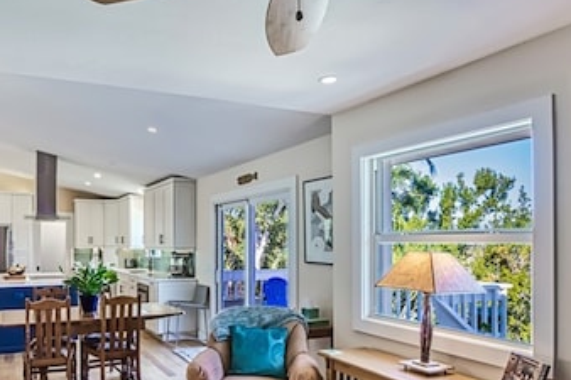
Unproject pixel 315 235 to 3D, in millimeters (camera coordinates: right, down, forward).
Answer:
(255, 429, 4540)

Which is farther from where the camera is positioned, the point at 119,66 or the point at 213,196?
the point at 213,196

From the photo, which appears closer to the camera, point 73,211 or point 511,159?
point 511,159

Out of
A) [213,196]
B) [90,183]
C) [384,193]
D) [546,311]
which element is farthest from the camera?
[90,183]

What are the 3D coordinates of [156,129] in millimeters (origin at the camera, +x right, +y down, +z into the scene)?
(-1336, -604, 5124)

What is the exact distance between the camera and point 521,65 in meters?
2.60

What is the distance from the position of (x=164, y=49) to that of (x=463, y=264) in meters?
2.02

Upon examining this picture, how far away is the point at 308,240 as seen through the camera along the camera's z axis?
15.2ft

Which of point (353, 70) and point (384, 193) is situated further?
point (384, 193)

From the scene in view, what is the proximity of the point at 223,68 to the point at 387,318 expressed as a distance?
75.5 inches

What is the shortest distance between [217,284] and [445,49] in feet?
14.8

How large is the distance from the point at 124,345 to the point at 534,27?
394 centimetres

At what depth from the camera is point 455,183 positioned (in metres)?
3.07

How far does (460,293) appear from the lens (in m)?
2.54

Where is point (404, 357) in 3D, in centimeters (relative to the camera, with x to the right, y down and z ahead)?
(73, 104, 305)

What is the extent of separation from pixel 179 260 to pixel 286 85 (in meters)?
4.88

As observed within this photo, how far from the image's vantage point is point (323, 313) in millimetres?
4346

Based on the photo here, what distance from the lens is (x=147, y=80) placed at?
3.00 meters

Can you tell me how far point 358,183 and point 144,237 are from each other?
220 inches

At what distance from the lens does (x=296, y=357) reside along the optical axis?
3315mm

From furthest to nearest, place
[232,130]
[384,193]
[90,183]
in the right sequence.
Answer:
[90,183], [232,130], [384,193]

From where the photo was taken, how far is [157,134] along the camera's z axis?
5287 mm

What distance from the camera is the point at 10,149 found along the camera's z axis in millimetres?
7772
